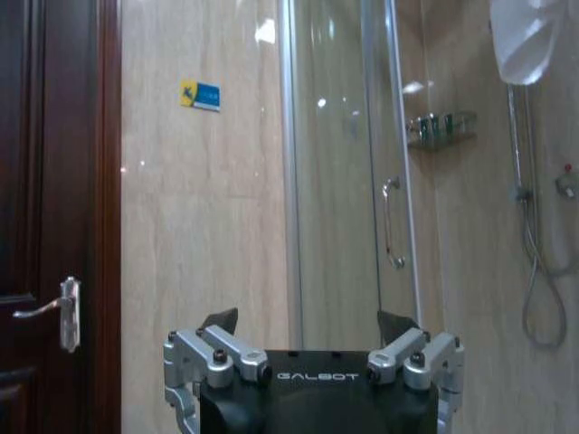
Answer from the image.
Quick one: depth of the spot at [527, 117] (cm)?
109

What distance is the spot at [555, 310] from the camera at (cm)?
101

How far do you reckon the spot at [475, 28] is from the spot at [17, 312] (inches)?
69

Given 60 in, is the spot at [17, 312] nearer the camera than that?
yes

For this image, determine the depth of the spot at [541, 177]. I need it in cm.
106

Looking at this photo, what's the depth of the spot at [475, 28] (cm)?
127

